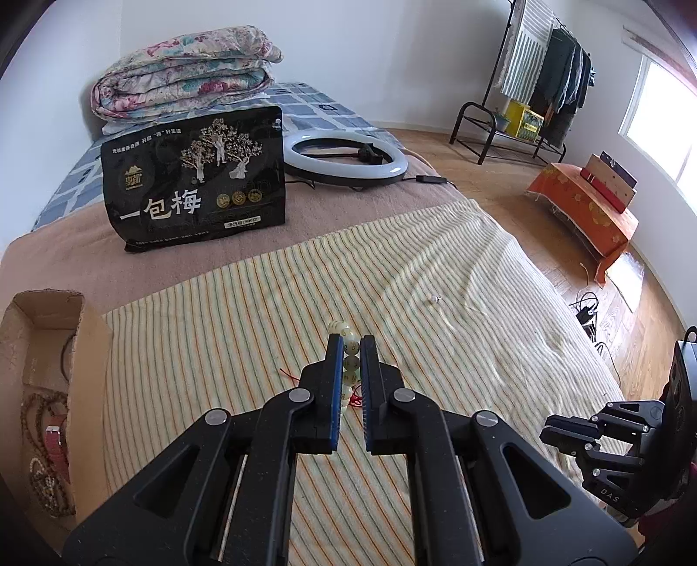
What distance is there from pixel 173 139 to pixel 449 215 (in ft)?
1.363

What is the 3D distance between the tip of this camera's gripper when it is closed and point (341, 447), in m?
0.114

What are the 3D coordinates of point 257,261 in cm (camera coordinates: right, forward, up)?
(-10.2, 28.9, 1.5)

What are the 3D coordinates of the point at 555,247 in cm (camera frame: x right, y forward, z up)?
(107.5, 109.2, 14.3)

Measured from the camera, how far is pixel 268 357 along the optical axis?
0.732 feet

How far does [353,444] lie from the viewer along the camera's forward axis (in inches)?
7.26

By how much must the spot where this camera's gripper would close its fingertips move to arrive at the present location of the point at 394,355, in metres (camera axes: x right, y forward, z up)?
(0.042, 0.112, -0.041)

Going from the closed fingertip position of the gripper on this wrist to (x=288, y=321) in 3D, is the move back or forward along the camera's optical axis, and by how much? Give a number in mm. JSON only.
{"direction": "forward", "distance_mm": 119}

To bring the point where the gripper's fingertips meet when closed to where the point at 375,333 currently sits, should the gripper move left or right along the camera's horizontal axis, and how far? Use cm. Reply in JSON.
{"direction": "right", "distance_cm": 2.6}

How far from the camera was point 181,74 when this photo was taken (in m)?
0.612

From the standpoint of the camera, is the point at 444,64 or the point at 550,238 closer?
the point at 550,238

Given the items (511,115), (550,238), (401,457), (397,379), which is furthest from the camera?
(511,115)

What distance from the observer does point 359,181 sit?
408mm

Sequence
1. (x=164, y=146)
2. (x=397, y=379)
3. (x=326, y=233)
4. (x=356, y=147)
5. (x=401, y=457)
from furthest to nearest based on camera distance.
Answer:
(x=356, y=147), (x=326, y=233), (x=164, y=146), (x=401, y=457), (x=397, y=379)

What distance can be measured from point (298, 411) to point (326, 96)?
3.936ft

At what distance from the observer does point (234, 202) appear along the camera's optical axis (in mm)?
291

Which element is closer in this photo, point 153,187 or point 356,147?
point 153,187

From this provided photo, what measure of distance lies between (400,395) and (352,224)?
308 millimetres

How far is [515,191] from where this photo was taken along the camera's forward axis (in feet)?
4.658

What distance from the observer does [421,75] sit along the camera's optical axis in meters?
1.438

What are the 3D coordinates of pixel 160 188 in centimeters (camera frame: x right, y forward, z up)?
(-22.2, 24.8, 10.1)

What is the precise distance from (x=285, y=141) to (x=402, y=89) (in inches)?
60.00

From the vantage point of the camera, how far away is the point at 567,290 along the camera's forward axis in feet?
2.944

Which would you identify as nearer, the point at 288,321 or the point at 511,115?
the point at 288,321

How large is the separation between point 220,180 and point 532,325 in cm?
43.7

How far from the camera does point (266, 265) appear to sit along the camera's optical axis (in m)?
0.291

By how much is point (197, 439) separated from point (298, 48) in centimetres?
164.9
